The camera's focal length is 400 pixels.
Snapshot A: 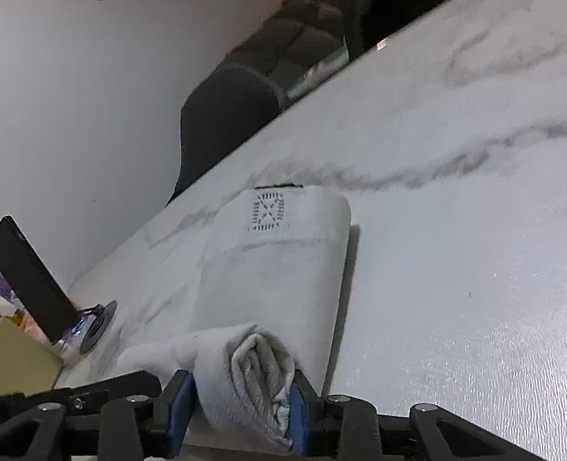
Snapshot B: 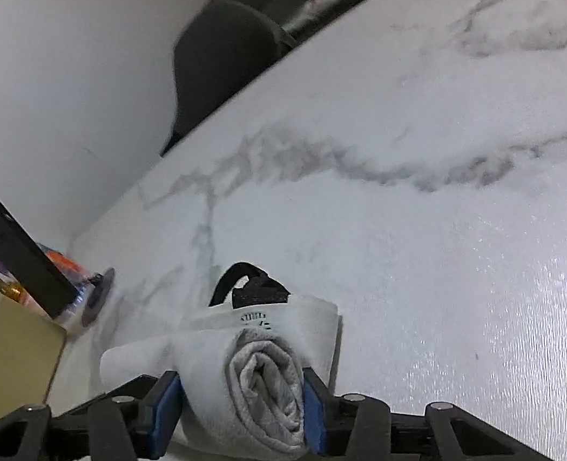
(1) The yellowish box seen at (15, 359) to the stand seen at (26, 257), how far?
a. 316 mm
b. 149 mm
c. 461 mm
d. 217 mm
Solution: b. 149 mm
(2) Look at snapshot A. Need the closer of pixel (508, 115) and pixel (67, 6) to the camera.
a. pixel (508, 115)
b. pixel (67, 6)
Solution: a. pixel (508, 115)
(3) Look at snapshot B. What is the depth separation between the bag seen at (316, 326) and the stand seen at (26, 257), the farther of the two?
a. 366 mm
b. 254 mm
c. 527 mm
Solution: b. 254 mm
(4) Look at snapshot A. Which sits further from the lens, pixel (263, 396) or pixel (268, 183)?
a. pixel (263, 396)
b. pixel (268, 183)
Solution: b. pixel (268, 183)
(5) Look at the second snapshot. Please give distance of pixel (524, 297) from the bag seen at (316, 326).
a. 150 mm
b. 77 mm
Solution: b. 77 mm
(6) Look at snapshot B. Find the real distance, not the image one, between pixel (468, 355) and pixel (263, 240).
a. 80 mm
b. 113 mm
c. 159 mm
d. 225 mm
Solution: c. 159 mm
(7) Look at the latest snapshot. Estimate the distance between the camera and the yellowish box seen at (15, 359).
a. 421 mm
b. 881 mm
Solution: a. 421 mm
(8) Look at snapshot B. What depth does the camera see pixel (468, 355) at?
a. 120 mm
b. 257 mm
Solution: a. 120 mm
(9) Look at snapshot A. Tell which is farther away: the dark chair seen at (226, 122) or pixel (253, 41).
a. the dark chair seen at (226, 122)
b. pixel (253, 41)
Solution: b. pixel (253, 41)
